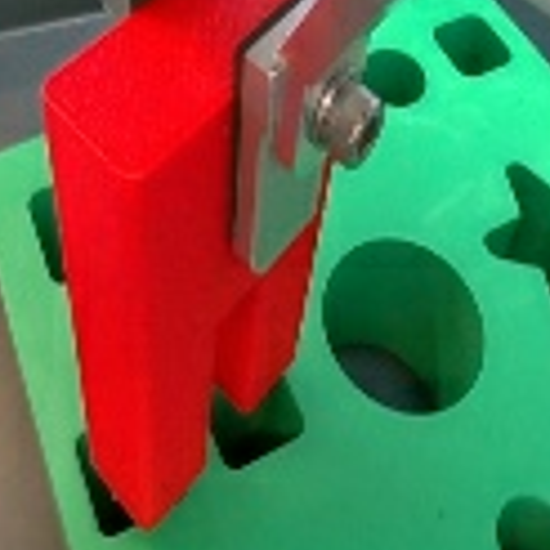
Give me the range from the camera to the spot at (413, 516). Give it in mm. Roughly 203 mm.
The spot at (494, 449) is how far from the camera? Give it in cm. 21.7 cm, roughly.
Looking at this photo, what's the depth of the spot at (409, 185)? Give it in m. It's about 0.264 m away.
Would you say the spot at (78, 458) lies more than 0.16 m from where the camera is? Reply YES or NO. YES
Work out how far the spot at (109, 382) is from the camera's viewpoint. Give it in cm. Maybe 16.1 cm.
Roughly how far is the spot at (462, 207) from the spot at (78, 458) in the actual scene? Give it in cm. approx 15.1 cm
